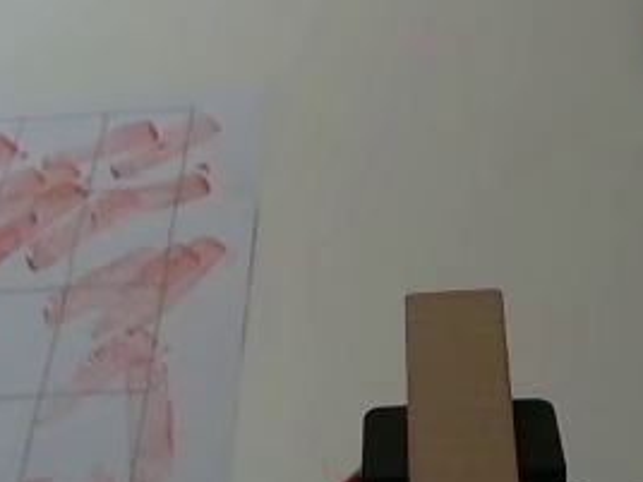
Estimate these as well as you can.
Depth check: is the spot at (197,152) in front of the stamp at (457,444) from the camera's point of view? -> Nope.
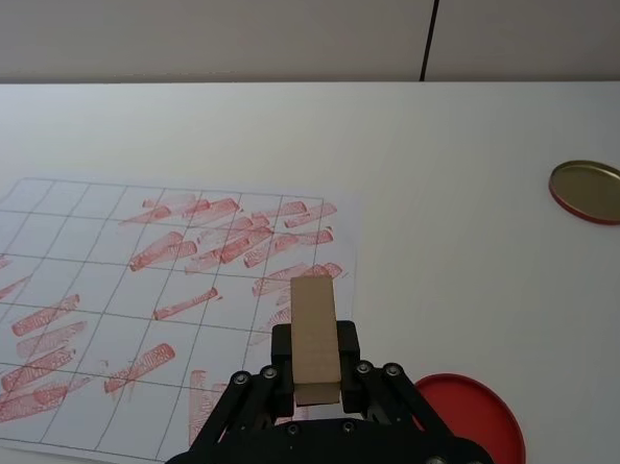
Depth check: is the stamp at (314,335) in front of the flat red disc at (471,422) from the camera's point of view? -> Yep.
